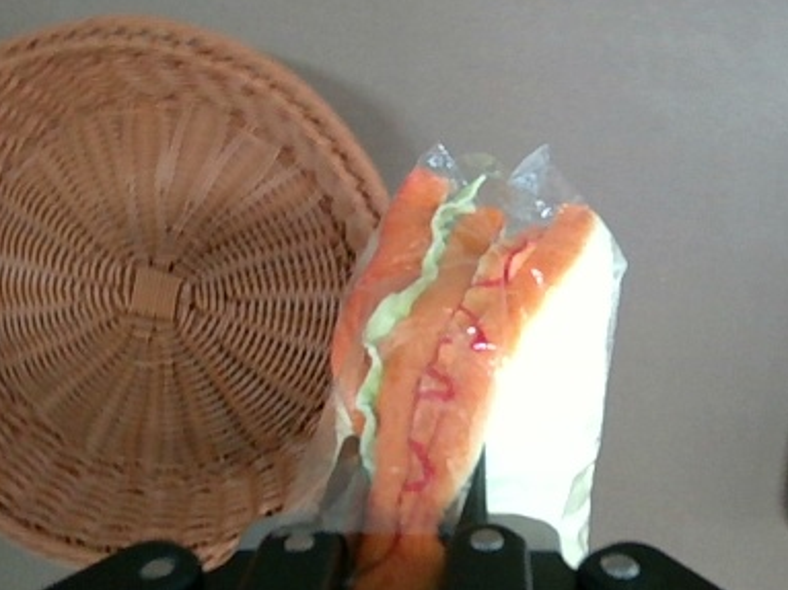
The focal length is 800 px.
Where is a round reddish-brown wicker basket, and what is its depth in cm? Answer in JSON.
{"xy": [101, 315], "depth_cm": 44.9}
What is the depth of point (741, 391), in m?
0.46
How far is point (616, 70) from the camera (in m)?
0.44
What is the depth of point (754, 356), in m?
0.46
